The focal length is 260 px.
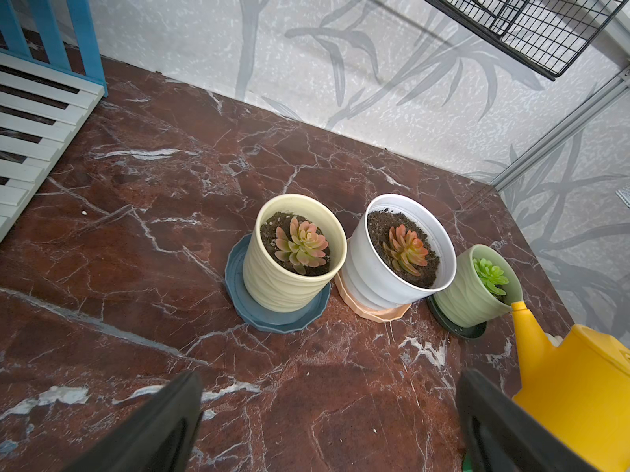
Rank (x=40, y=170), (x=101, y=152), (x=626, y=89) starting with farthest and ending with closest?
(x=626, y=89) → (x=101, y=152) → (x=40, y=170)

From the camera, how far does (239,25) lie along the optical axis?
0.457 meters

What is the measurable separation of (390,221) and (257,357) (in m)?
0.227

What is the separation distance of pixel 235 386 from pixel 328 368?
108 mm

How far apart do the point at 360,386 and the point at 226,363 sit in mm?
161

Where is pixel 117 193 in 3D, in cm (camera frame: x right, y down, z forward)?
(-24.1, -4.9, 33.5)

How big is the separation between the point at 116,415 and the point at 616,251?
94.4cm

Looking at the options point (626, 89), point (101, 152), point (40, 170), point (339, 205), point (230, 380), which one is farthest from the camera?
point (626, 89)

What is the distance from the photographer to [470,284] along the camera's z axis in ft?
1.244

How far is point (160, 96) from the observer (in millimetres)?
448

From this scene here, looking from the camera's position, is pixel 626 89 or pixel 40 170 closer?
pixel 40 170

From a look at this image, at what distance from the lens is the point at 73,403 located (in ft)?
0.748

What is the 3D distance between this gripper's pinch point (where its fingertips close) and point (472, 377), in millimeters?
50

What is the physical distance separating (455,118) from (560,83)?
249 millimetres

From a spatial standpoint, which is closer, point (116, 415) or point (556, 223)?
point (116, 415)

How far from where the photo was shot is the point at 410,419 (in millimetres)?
326

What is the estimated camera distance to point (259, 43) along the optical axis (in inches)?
18.99

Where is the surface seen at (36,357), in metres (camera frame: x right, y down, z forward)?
(-0.235, 0.096, 0.234)

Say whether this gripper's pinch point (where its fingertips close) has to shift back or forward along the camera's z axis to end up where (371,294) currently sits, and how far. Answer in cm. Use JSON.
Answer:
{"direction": "forward", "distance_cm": 23.0}

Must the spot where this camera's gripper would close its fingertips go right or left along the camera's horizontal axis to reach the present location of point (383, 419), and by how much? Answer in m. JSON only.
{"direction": "right", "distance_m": 0.078}

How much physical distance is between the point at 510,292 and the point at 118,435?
0.492 meters

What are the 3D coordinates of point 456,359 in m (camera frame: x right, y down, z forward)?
(0.219, 0.180, 0.402)

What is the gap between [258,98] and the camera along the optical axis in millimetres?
555

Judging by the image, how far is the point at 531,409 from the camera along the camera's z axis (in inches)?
11.25

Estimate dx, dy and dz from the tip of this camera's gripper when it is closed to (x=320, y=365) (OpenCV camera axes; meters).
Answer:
(0.003, 0.096, 0.223)

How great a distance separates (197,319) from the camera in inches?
11.63

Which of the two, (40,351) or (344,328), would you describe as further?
(344,328)
